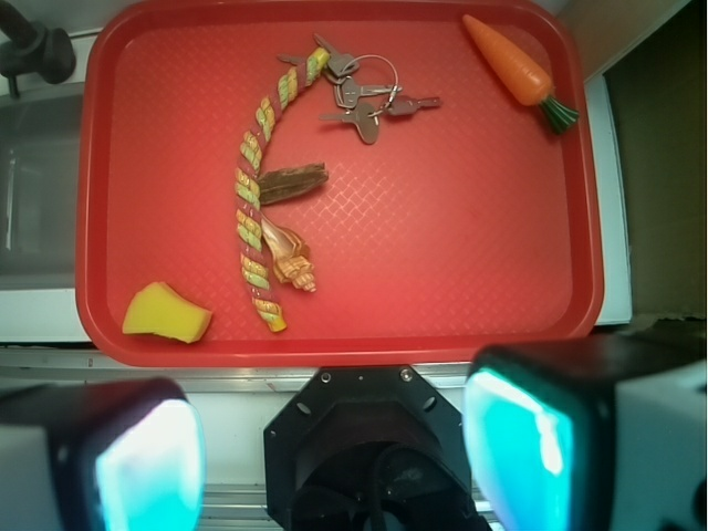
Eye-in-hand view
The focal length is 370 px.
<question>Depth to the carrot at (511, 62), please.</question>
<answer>Approx. 0.280 metres.</answer>
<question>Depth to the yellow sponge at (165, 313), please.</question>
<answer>Approx. 0.261 metres.</answer>
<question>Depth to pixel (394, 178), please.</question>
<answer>Approx. 0.290 metres.</answer>
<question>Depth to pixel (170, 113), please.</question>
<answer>Approx. 0.287 metres.</answer>
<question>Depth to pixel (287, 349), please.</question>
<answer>Approx. 0.269 metres.</answer>
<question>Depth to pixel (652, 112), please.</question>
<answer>Approx. 0.264 metres.</answer>
